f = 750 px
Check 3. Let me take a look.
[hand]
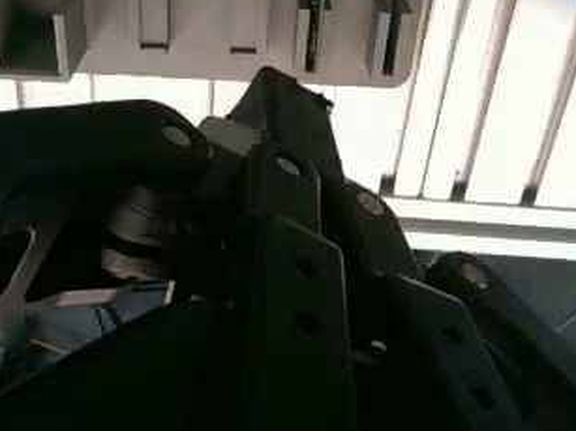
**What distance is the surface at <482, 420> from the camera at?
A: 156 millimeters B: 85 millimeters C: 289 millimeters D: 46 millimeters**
B

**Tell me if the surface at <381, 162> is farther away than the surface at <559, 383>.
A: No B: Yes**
B

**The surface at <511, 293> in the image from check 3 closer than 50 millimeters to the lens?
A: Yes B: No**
B

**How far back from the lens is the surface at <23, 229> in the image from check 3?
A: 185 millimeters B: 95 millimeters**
B

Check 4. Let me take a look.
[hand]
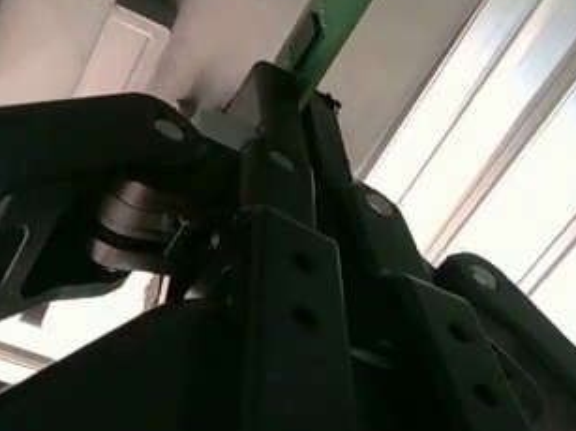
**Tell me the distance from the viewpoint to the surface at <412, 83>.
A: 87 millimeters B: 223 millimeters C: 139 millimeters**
B

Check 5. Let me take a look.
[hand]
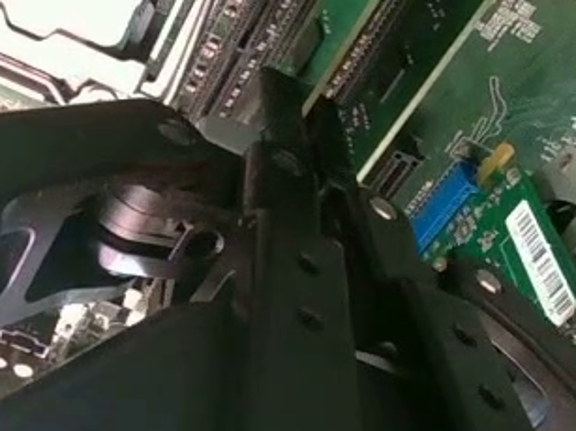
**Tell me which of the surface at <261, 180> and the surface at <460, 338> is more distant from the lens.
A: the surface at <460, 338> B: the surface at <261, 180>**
B

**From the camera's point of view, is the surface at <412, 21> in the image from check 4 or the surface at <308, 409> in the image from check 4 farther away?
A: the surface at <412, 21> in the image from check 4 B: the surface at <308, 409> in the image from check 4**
A

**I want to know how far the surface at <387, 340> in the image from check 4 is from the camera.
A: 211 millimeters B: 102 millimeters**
B

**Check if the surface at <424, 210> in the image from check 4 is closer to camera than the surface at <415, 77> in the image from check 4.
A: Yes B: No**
B

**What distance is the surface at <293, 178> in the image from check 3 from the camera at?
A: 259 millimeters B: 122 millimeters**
B

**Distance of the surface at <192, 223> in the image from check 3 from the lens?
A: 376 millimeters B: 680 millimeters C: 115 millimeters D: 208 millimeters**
C

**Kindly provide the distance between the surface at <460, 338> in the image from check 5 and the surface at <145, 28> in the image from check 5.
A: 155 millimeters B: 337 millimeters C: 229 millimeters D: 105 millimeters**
D

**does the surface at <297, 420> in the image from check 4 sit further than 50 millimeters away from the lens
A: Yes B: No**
A

